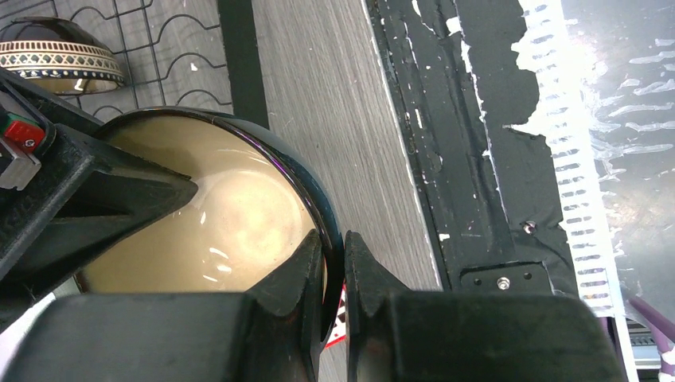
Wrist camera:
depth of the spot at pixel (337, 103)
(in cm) about 32.1 cm
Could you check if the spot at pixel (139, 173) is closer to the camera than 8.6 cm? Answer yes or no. no
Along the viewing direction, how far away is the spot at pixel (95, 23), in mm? about 368 mm
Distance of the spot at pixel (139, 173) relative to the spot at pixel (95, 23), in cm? about 34.4 cm
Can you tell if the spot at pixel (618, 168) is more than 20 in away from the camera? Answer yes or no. no
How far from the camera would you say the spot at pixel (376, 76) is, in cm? about 30.4 cm
